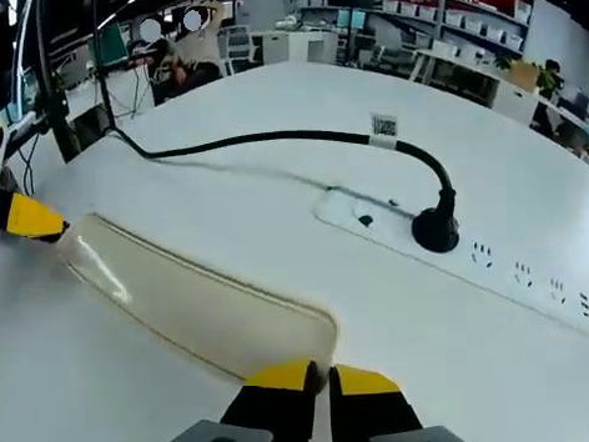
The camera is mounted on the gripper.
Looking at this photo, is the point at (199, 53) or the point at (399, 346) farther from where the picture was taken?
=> The point at (199, 53)
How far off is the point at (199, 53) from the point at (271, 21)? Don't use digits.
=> Two hundred ninety-two centimetres
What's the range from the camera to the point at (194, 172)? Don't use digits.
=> Twenty-five centimetres
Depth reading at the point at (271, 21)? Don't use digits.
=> Three hundred seventy-seven centimetres
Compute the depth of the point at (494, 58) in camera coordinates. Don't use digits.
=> One hundred seventy-one centimetres
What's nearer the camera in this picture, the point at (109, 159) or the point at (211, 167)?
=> The point at (211, 167)
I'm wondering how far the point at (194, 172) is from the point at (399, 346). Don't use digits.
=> Twenty-four centimetres
